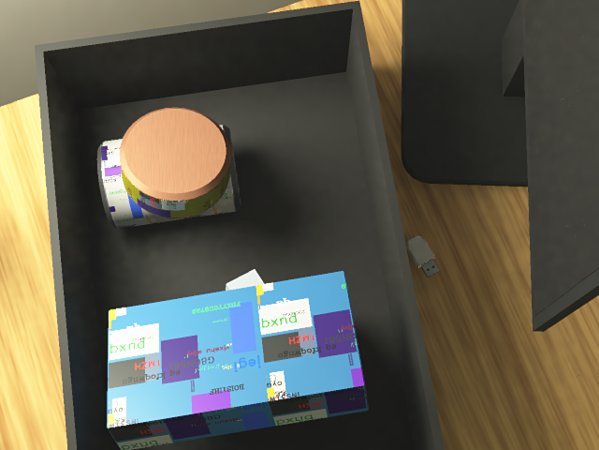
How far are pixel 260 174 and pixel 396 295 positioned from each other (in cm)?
17.6

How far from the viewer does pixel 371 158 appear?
0.774m

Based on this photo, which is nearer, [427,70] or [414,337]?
[414,337]

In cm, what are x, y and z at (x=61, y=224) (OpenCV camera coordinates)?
(-18.1, 0.0, 71.2)

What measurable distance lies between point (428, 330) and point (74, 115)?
1.189 ft

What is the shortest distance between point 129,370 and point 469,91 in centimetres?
39.9

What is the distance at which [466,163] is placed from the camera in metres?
0.829

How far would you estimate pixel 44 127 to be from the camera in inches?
28.38

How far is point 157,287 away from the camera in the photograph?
31.73 inches

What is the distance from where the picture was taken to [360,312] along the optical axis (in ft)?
2.624

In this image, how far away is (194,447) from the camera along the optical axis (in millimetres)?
769

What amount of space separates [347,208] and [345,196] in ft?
0.037

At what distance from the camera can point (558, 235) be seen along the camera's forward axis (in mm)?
603

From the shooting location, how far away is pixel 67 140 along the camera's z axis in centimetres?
78.6

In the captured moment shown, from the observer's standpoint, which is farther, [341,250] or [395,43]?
[395,43]

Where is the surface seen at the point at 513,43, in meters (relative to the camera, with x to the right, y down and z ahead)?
(0.184, -0.156, 0.808)

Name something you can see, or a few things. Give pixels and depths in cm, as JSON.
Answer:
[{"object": "box", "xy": [233, 362], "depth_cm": 65.6}, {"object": "plug", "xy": [422, 256], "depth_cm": 80.7}]

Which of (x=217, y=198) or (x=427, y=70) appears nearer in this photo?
(x=217, y=198)
